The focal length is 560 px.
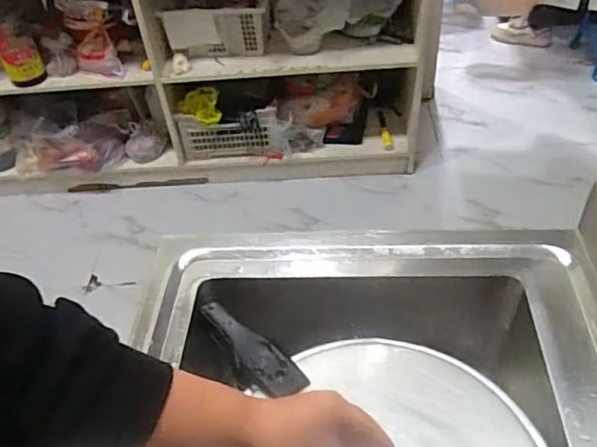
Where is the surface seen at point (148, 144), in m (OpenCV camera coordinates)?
(-0.476, -0.249, 1.776)

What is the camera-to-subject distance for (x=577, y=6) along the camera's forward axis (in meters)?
1.721

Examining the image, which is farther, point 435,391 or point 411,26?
point 411,26

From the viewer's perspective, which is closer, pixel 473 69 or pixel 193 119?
pixel 193 119

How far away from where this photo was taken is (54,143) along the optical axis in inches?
68.99

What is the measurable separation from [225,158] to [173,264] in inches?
43.45

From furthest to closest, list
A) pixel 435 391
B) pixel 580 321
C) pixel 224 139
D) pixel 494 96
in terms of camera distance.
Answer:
1. pixel 494 96
2. pixel 224 139
3. pixel 580 321
4. pixel 435 391

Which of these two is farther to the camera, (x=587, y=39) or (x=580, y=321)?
(x=587, y=39)

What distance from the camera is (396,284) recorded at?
2.217 ft

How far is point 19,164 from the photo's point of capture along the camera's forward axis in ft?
5.964

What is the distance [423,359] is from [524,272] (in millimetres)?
181

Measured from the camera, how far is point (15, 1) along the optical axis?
5.244 feet

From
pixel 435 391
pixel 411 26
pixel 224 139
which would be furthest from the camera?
pixel 224 139

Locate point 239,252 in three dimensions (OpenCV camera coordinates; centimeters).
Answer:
(-7.7, 3.7, 71.6)

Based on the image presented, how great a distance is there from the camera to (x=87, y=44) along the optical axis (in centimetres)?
163.0

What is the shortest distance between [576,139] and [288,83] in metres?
0.951

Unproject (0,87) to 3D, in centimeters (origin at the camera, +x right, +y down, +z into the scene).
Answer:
(-88.9, -40.6, 167.7)

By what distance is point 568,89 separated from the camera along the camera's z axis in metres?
2.021

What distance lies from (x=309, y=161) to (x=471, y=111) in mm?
624

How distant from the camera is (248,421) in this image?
43.2 centimetres

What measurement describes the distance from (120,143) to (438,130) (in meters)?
1.043

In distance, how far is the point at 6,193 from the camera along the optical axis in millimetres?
1853

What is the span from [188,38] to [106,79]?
26.8 cm
